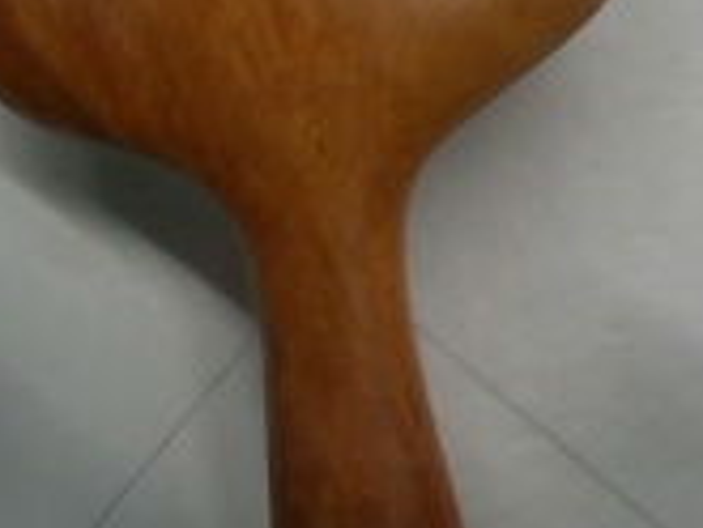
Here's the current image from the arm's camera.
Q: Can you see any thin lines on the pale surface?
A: Yes, thin dark lines.
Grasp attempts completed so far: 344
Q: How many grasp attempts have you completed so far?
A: 344 grasp attempts
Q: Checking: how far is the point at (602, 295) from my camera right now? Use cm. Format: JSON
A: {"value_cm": 12.9}
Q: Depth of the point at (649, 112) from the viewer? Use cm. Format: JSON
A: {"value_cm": 13.2}
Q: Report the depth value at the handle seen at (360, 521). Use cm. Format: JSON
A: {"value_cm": 8.9}
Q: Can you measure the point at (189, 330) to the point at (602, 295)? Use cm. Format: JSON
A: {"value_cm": 5.8}
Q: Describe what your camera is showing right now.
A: A smooth brown wooden object, wide at the top and narrowing to a handle-like neck, is seen close up against a pale grey surface with thin dark lines.
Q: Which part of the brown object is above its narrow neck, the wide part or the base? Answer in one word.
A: Wide
